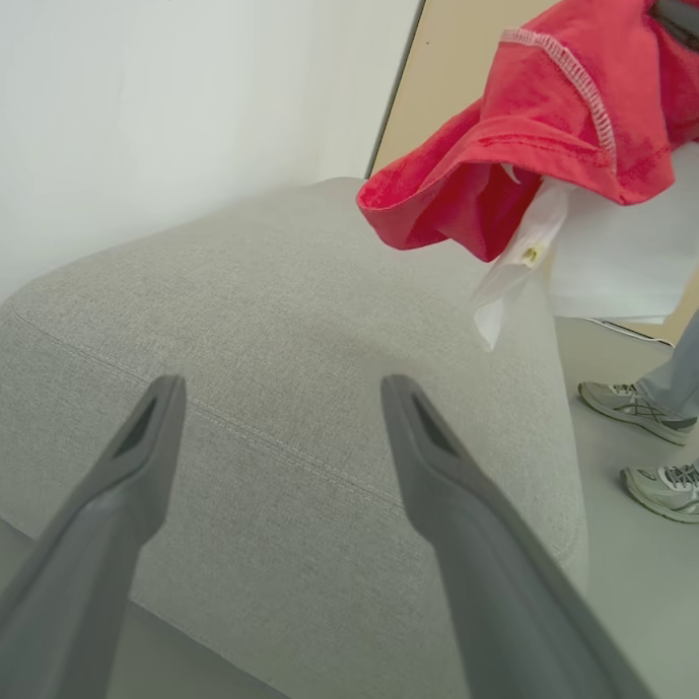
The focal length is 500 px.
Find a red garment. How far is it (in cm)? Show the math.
Location: (583, 119)
Endpoints: (528, 23), (668, 186)
Apparent size = √((668 - 528)² + (186 - 23)²) = 215 px
True size ≈ 9.6 cm
Distance = focal length · true size / apparent size = 500 · 9.6 / 215 = 22.3 cm
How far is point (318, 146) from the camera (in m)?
1.169
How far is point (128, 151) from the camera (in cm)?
63.1
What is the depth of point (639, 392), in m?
1.150
